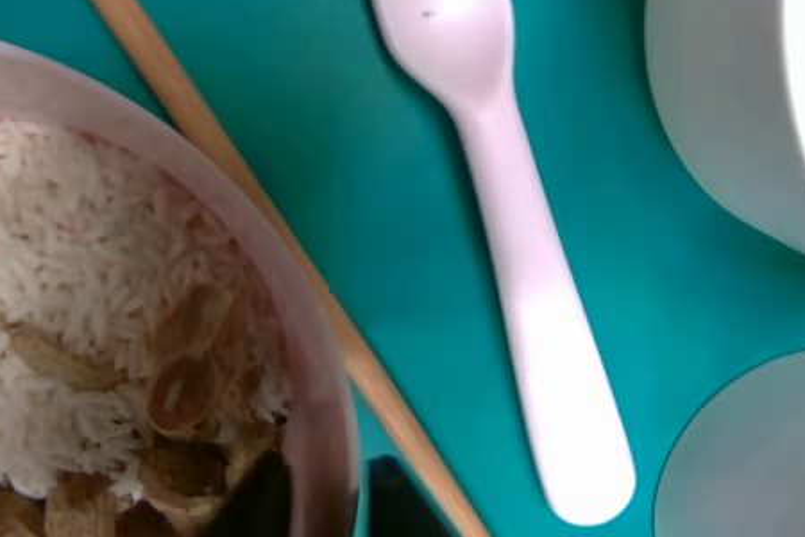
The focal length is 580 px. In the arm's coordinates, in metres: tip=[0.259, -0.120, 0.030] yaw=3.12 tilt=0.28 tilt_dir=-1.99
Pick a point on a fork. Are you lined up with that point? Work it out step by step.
Fork: pixel (508, 238)
Where the gripper would land: (307, 388)
Gap right in the image ≈ 0.042 m
Gap up in the image ≈ 0.035 m
Image right, in the arm's axes = (cos(yaw), sin(yaw)) = (cos(3.12), sin(3.12)) = (-1.000, 0.022)
Image up, in the arm's axes = (-sin(yaw), cos(yaw)) = (-0.022, -1.000)
Move = gap right · image right + gap up · image up = 0.042 · (-1.000, 0.022) + 0.035 · (-0.022, -1.000) = (-0.043, -0.034) m
Target = tip + move = (0.259, -0.120) + (-0.043, -0.034) = (0.216, -0.154) m
Length of the move = √((-0.043)² + (-0.034)²) = 0.055 m
Lined up (within 0.02 m)? 0.055 ≥ 0.02, so no
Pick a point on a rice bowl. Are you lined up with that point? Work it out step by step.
Rice bowl: pixel (20, 314)
Where the gripper would land: (307, 388)
Gap right in the image ≈ -0.052 m
Gap up in the image ≈ 0.025 m
Image right, in the arm's axes = (cos(yaw), sin(yaw)) = (cos(3.12), sin(3.12)) = (-1.000, 0.022)
Image up, in the arm's axes = (-sin(yaw), cos(yaw)) = (-0.022, -1.000)
Move = gap right · image right + gap up · image up = -0.052 · (-1.000, 0.022) + 0.025 · (-0.022, -1.000) = (0.051, -0.026) m
Target = tip + move = (0.259, -0.120) + (0.051, -0.026) = (0.310, -0.146) m
Length of the move = √(0.051² + (-0.026)²) = 0.057 m
Lined up (within 0.02 m)? 0.057 ≥ 0.02, so no
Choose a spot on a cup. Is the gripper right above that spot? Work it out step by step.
Cup: pixel (804, 489)
Where the gripper would land: (307, 388)
Gap right in the image ≈ 0.100 m
Gap up in the image ≈ -0.014 m
Image right, in the arm's axes = (cos(yaw), sin(yaw)) = (cos(3.12), sin(3.12)) = (-1.000, 0.022)
Image up, in the arm's axes = (-sin(yaw), cos(yaw)) = (-0.022, -1.000)
Move = gap right · image right + gap up · image up = 0.100 · (-1.000, 0.022) + (-0.014) · (-0.022, -1.000) = (-0.100, 0.016) m
Target = tip + move = (0.259, -0.120) + (-0.100, 0.016) = (0.159, -0.104) m
Length of the move = √((-0.100)² + 0.016²) = 0.101 m
Lined up (within 0.02 m)? 0.101 ≥ 0.02, so no
